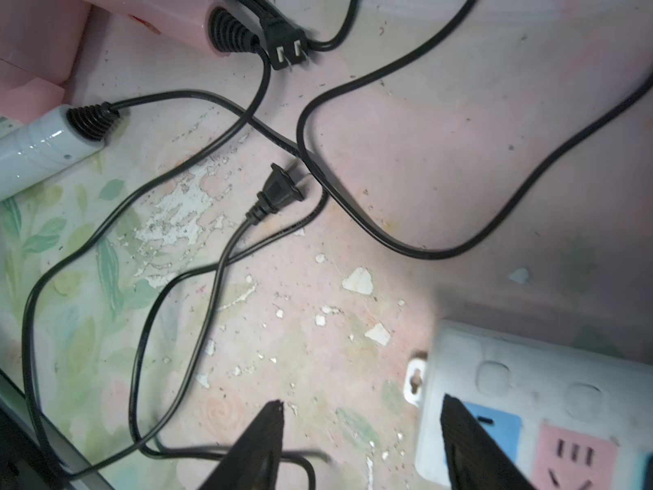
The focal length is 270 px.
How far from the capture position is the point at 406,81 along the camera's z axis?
0.603 ft

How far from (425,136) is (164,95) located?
0.682 ft

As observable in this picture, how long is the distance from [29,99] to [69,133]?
0.049m

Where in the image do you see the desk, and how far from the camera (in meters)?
(426,190), 0.176 meters

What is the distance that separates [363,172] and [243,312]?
13.0cm

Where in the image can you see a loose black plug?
(280, 190)

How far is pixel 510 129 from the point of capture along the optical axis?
0.162m

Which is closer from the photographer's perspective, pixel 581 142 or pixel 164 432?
pixel 581 142

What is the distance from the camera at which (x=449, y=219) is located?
0.171m

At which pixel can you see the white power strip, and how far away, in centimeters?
(553,394), 12.3 centimeters

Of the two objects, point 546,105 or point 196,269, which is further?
point 196,269

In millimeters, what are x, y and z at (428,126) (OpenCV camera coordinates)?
(68, -73, 178)

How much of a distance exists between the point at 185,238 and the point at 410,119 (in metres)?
0.189

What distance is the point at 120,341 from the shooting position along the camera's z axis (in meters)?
0.246

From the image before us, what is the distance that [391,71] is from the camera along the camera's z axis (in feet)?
0.613

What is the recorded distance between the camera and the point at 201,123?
0.762ft

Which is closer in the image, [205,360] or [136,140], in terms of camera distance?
[205,360]

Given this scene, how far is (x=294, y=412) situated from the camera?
0.642 ft

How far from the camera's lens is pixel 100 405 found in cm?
24.9

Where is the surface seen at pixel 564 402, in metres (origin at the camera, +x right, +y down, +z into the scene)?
(0.117, 0.072, 0.122)
